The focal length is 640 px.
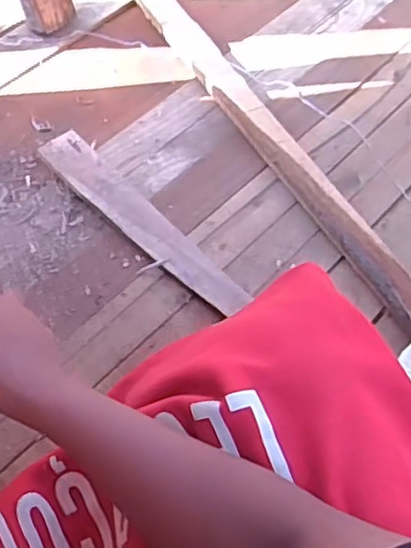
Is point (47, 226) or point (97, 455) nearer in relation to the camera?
point (97, 455)

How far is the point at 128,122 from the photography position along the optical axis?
0.98 meters

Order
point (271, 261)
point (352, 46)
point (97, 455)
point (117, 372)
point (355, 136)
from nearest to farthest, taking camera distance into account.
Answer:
point (97, 455) → point (117, 372) → point (271, 261) → point (355, 136) → point (352, 46)

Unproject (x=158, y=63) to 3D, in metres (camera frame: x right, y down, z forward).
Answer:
(-0.073, -0.332, 1.043)

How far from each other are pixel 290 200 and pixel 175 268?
0.643 ft

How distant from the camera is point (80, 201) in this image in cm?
88.9

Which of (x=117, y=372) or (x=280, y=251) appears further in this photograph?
(x=280, y=251)

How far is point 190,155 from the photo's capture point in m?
0.94

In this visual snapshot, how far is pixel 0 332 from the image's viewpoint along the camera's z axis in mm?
511

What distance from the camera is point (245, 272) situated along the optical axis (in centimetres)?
83.2

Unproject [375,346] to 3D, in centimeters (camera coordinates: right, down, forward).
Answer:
(15.3, 6.6, 56.2)

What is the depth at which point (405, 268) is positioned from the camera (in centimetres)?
82.3

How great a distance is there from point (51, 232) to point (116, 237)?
0.09 meters

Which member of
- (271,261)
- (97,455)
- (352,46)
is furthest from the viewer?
(352,46)

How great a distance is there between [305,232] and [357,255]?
0.266 ft

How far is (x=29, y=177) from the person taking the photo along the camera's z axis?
3.011 feet

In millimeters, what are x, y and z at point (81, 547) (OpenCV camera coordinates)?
(-110, 244, 564)

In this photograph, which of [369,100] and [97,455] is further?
[369,100]

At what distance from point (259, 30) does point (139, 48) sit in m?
0.20

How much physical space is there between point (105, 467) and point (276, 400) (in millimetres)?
138

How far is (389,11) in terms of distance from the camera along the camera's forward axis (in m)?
1.10

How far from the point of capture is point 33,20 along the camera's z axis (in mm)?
1048

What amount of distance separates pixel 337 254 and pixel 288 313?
1.008 feet
